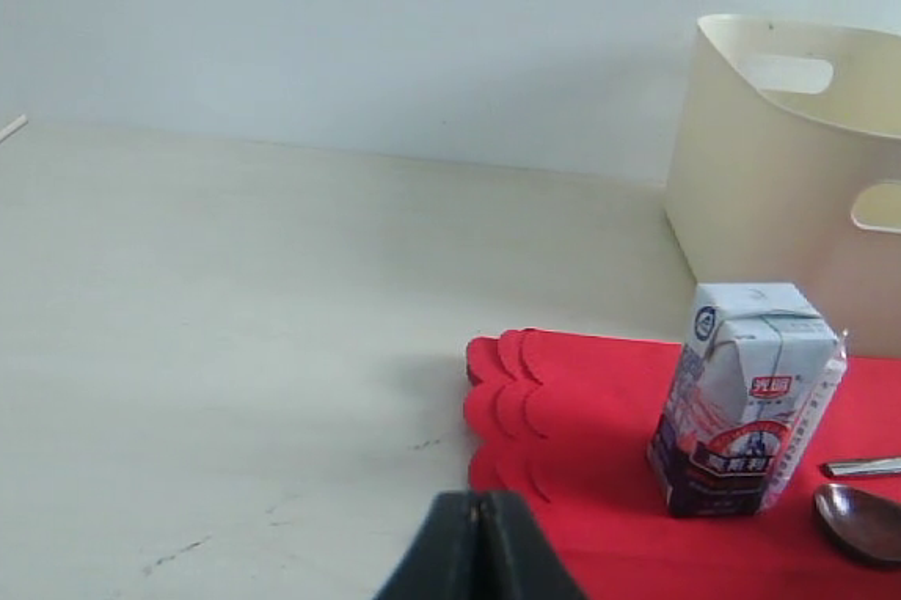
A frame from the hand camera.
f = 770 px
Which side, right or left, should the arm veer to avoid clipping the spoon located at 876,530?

left

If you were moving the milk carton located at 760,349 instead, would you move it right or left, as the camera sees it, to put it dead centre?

left

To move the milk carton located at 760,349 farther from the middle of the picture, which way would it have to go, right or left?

right

